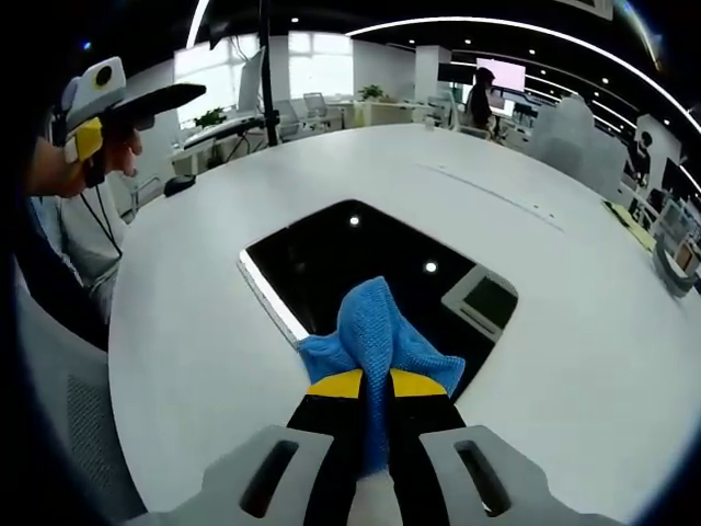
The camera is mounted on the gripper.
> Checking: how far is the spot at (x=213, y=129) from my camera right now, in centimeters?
Roughly 51.7cm.
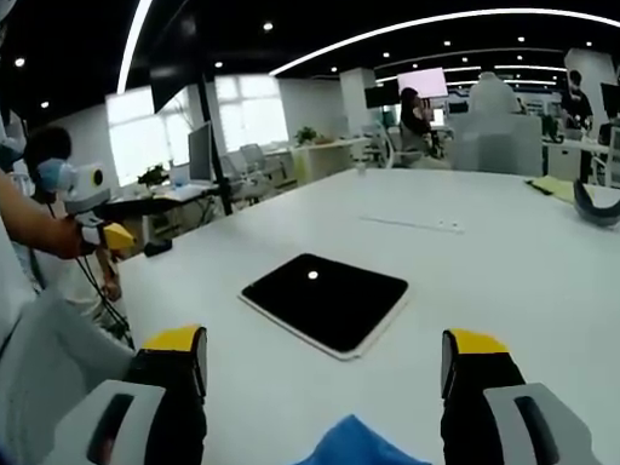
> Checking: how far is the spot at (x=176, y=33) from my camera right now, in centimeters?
Roughly 69.7cm.
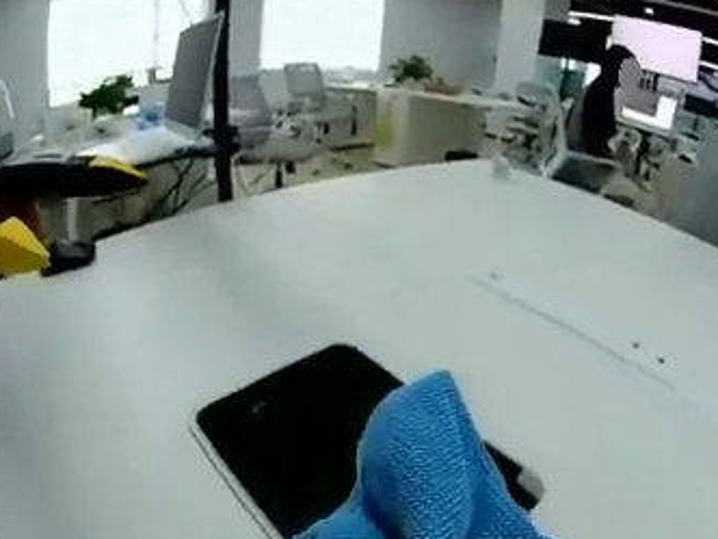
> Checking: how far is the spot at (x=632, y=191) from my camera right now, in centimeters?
Roughly 210.2cm.
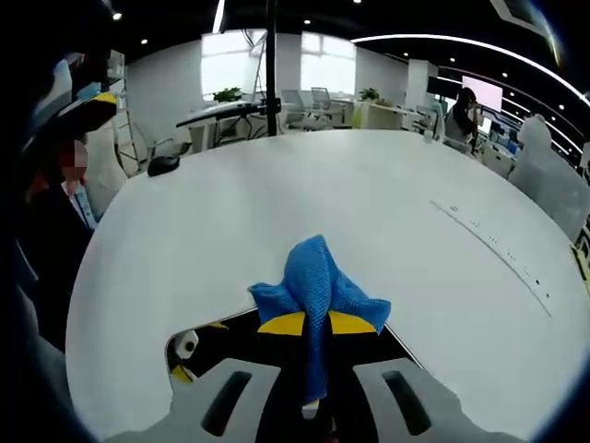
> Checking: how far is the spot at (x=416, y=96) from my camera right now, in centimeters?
Roughly 400.6cm.
